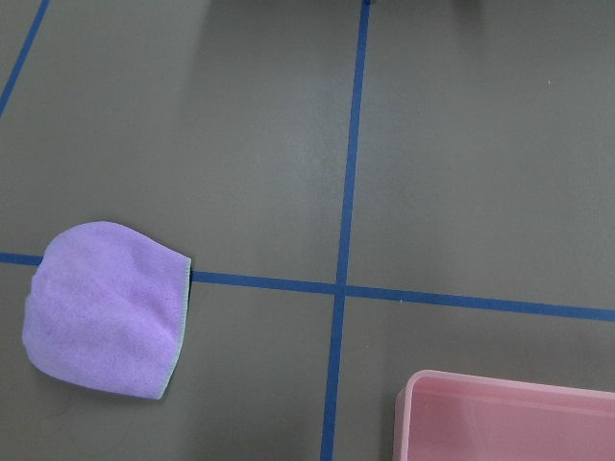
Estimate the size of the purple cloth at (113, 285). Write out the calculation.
Real size ≈ 14.5 cm
Edge pixels: (86, 386), (129, 229)
Size in the image = √((129 − 86)² + (386 − 229)²) = 163 px
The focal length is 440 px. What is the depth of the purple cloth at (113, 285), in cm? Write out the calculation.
Depth = focal length × real size / size in the image = 440 × 14.5 / 163 = 39.1 cm
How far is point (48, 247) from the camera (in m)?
0.40
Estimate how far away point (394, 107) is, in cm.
48.7
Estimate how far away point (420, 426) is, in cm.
37.4
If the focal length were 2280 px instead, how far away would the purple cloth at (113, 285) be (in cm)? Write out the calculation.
Depth = focal length × real size / size in the image = 2280 × 14.5 / 163 = 202.8 cm
